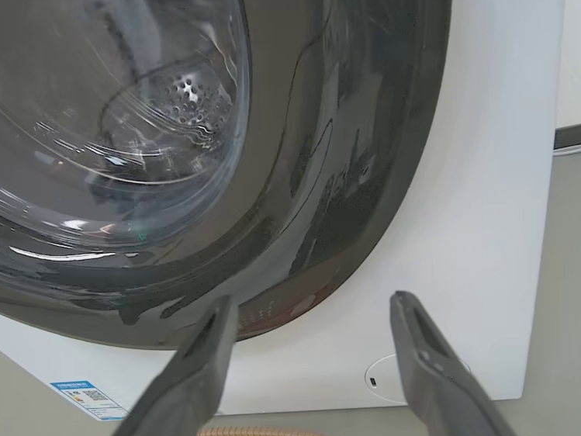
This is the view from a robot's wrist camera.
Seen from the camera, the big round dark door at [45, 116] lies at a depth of 0.31 meters.
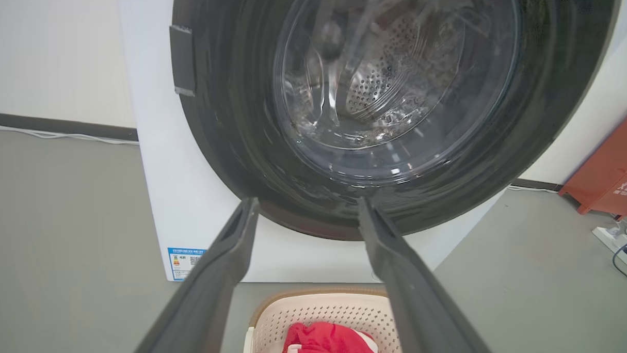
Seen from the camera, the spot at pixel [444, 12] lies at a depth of 0.31 meters.
